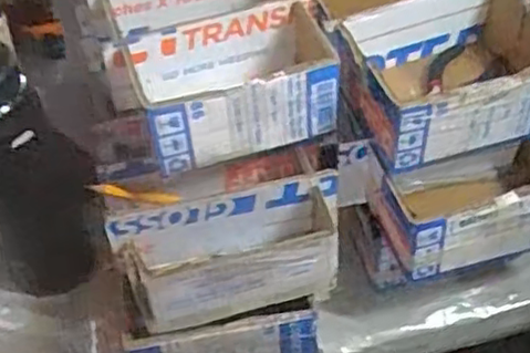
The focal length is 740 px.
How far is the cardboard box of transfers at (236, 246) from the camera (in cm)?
57.3
